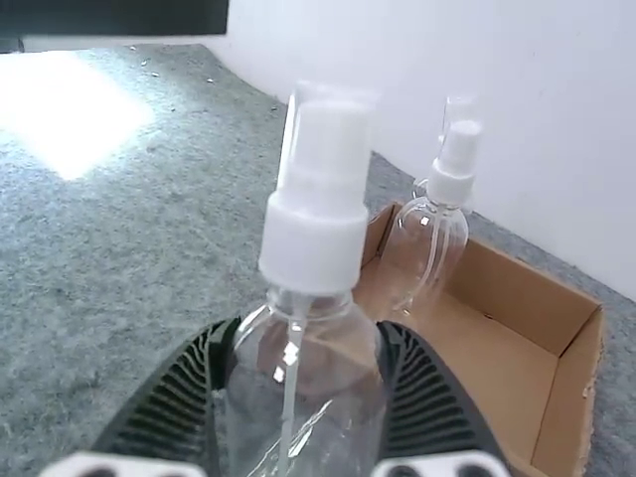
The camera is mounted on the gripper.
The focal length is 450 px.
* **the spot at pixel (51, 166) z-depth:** 15 in
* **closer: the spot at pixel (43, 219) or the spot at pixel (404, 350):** The spot at pixel (404, 350)
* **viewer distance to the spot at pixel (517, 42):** 16 in
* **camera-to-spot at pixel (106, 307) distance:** 11 in
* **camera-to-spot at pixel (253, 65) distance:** 25 in
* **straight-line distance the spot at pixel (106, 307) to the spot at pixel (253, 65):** 18 in
